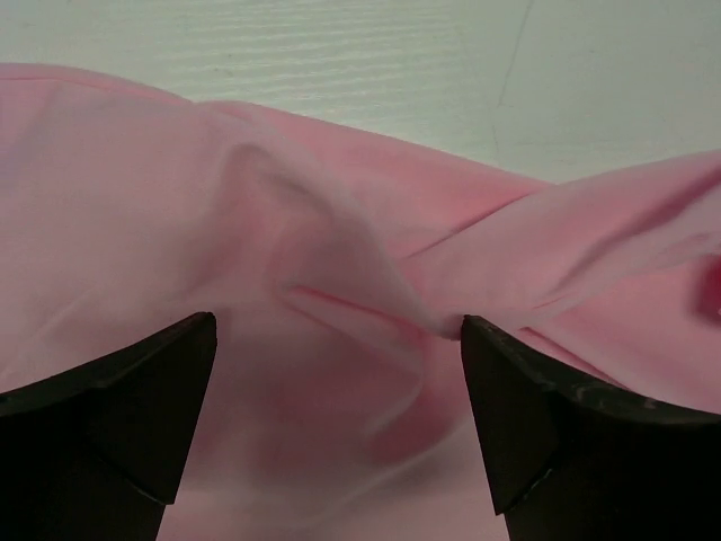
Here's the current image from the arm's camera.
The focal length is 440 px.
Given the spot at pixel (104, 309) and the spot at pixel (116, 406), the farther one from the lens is the spot at pixel (104, 309).
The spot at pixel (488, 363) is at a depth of 12.0 cm.
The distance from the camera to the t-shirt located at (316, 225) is 16.7 cm.
